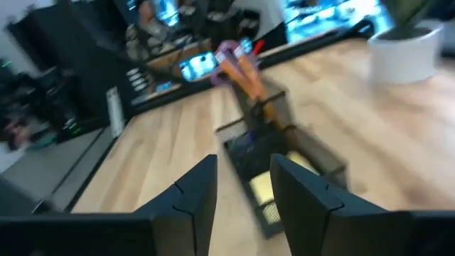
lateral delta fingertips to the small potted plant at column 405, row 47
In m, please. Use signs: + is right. 0.273
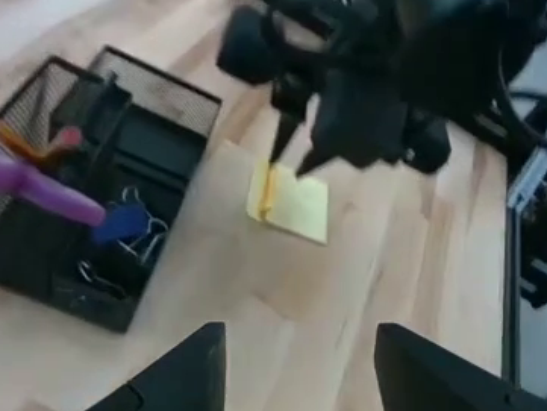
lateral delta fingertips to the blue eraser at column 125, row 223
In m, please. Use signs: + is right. -0.101
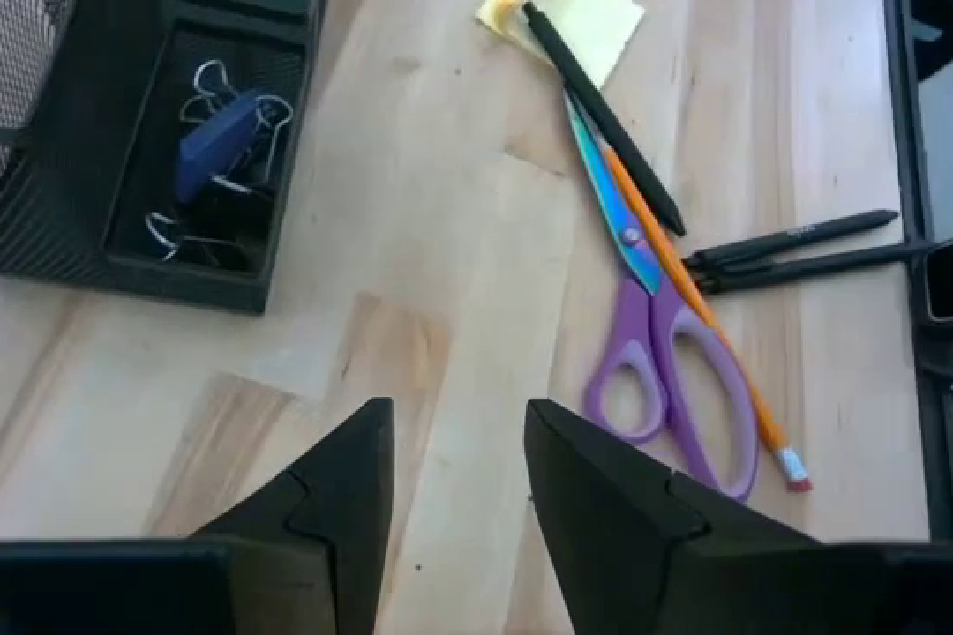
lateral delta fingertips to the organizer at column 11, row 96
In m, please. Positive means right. -0.179
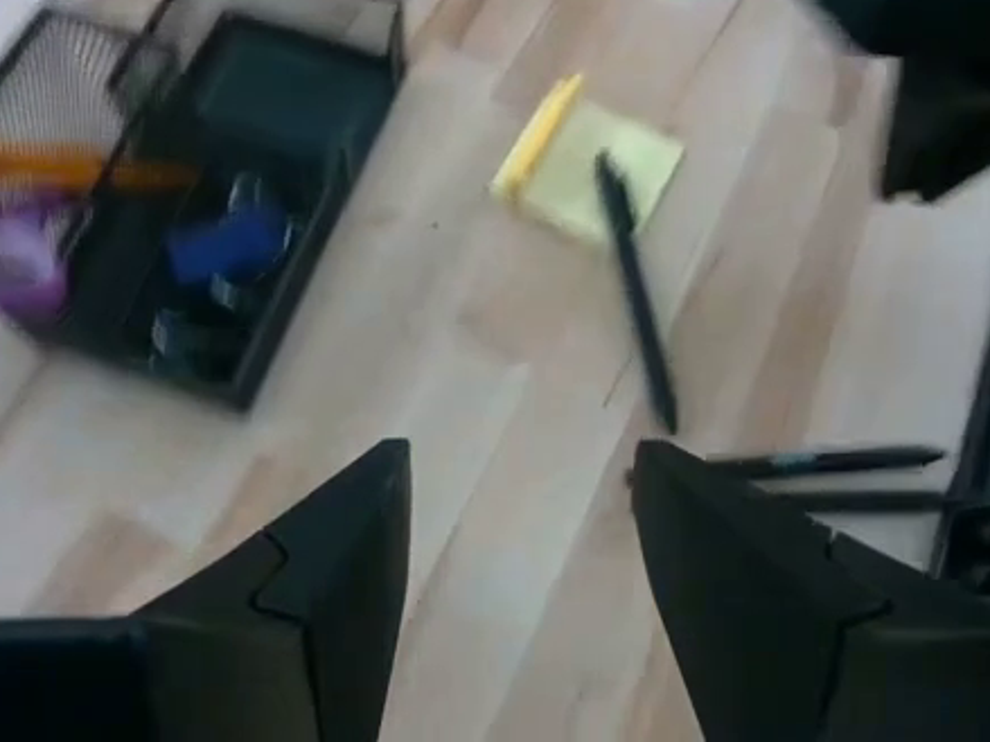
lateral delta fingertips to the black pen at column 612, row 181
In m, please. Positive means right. 0.067
